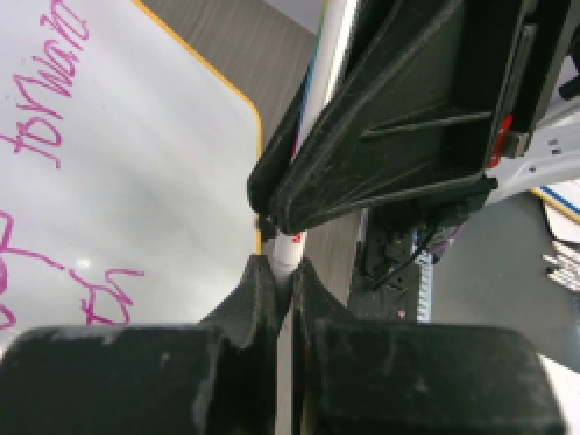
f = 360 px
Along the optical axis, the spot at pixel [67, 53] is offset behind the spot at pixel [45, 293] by 40 mm.
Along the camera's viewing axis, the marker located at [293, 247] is 114 mm out.
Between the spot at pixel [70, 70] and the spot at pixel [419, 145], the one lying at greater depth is the spot at pixel [70, 70].
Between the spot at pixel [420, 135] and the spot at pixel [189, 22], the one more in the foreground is the spot at pixel [420, 135].
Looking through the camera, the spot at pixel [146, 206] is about 253 mm away.
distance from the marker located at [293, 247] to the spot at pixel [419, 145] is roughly 54 mm
